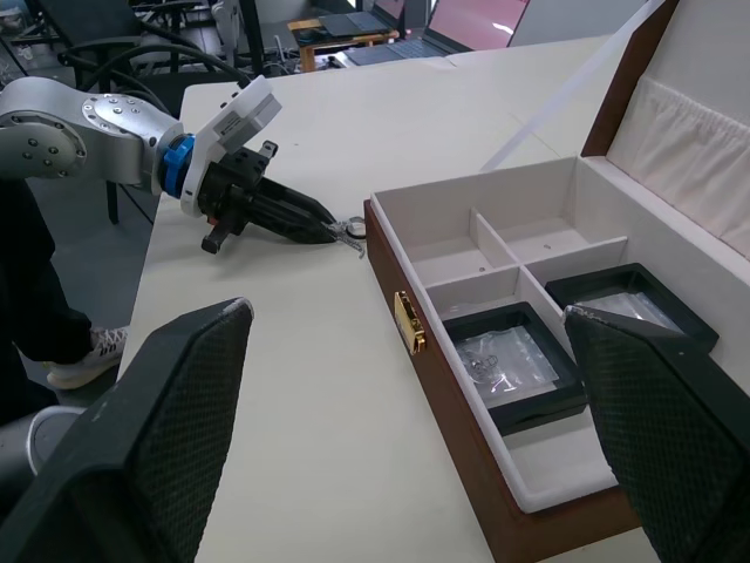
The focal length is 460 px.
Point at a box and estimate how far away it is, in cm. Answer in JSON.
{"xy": [519, 409], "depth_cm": 22.3}
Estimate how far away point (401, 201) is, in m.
0.320
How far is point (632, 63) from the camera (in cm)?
30.3
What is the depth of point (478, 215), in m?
0.330
